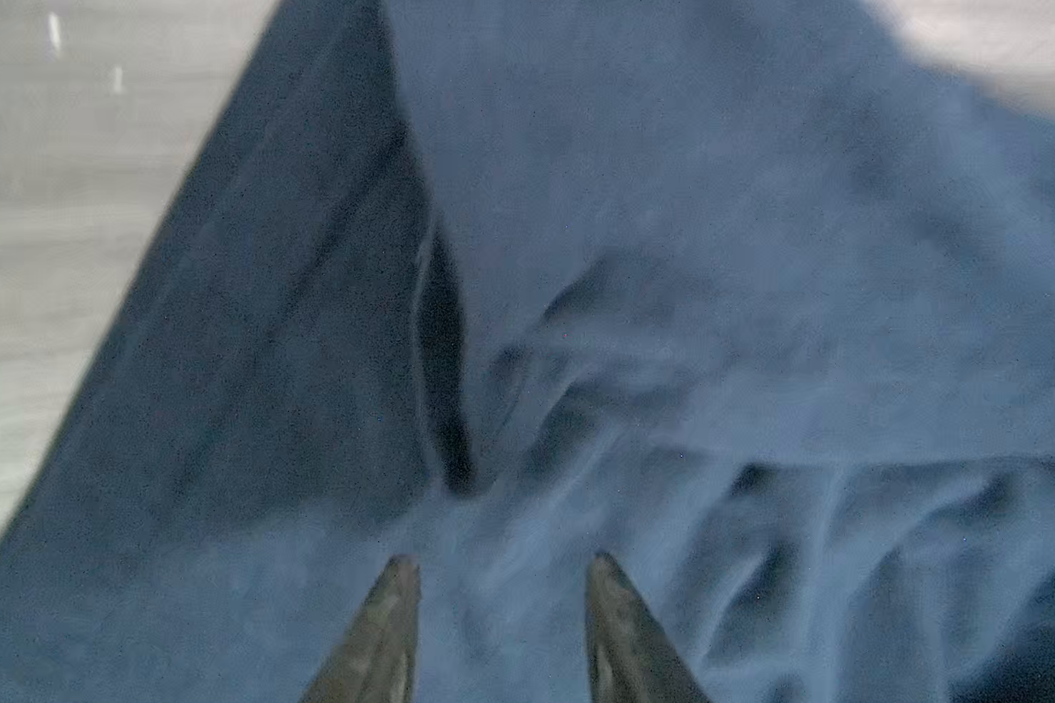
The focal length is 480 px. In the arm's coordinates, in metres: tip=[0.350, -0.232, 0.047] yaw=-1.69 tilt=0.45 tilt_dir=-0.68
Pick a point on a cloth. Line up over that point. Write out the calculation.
Cloth: at (602, 264)
Going straight down, the gripper lands at: (458, 514)
Offset right in the image ≈ 0.034 m
Offset up in the image ≈ 0.060 m
Image right, in the arm's axes = (cos(yaw), sin(yaw)) = (cos(-1.69), sin(-1.69)) = (-0.119, -0.993)
Image up, in the arm's axes = (-sin(yaw), cos(yaw)) = (0.993, -0.119)
Move = offset right × image right + offset up × image up = 0.034 × (-0.119, -0.993) + 0.060 × (0.993, -0.119) = (0.056, -0.041) m
Goal = tip + move = (0.350, -0.232) + (0.056, -0.041) = (0.406, -0.273) m
Length of the move = √(0.056² + (-0.041)²) = 0.069 m
Lined up already (within 0.02 m)? 0.069 ≥ 0.02, so no
